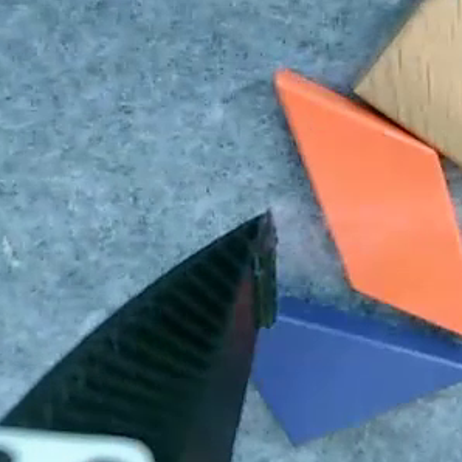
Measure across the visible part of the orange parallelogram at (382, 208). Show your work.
Physical size ≈ 2.5 cm
Edges: (329, 229), (445, 185)
Apparent size = √((445 − 329)² + (229 − 185)²) = 124 px
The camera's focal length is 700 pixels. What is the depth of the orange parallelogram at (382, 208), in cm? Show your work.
Distance = focal length × physical size / apparent size = 700 × 2.5 / 124 = 14.1 cm
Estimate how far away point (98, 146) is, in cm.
14.7
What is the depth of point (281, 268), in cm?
15.6
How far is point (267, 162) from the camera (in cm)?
14.7
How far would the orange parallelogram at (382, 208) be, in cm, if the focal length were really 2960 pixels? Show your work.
Distance = focal length × physical size / apparent size = 2960 × 2.5 / 124 = 59.7 cm
